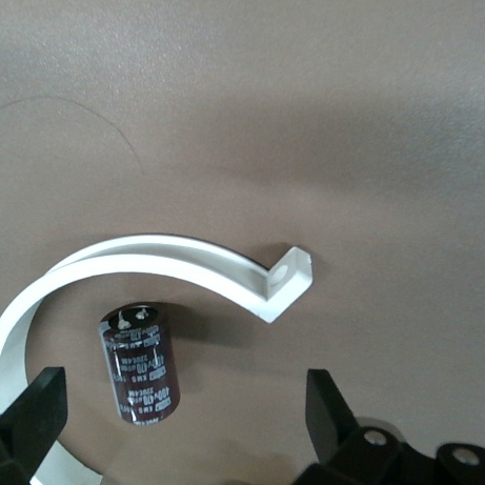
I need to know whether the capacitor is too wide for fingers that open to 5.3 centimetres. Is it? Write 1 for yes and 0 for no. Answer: 0
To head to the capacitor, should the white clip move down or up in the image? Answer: down
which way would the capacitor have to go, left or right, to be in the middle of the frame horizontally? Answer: right
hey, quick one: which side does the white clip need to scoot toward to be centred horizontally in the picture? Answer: right
